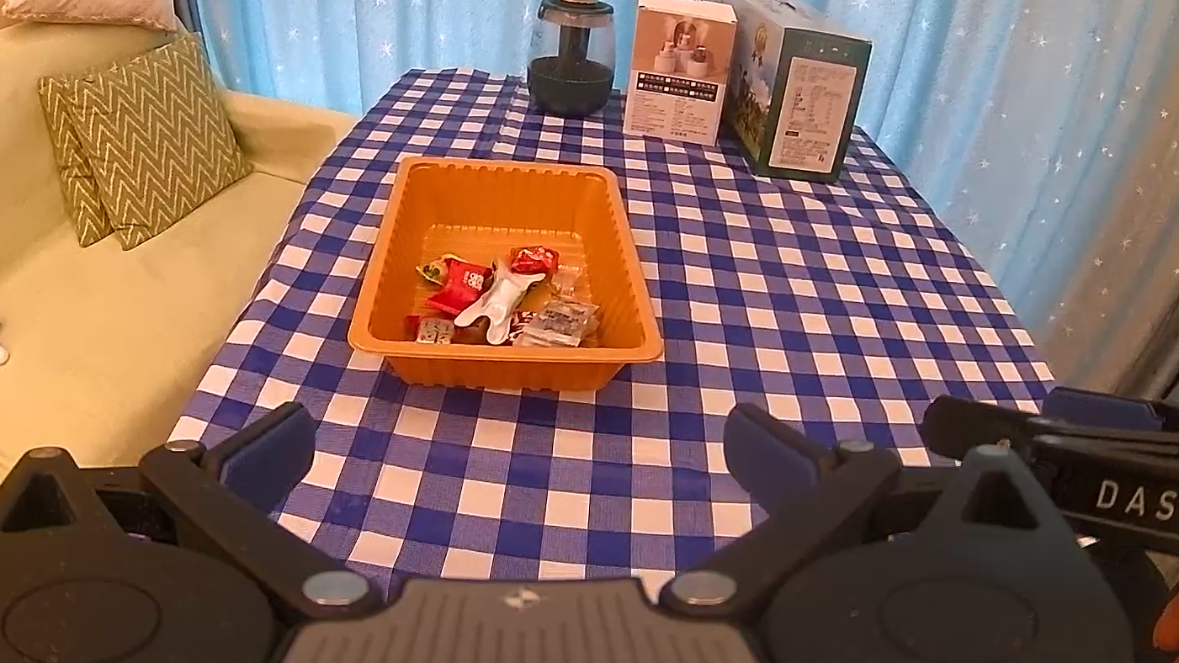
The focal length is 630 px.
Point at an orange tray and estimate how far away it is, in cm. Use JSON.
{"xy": [403, 246], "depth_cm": 54.0}
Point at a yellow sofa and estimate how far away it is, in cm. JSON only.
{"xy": [33, 313], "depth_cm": 93.0}
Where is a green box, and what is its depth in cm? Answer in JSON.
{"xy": [799, 94], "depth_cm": 71.4}
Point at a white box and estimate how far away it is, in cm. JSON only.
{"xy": [681, 69], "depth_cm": 80.0}
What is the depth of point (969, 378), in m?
0.490
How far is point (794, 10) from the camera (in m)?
0.772
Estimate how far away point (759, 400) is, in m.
0.474
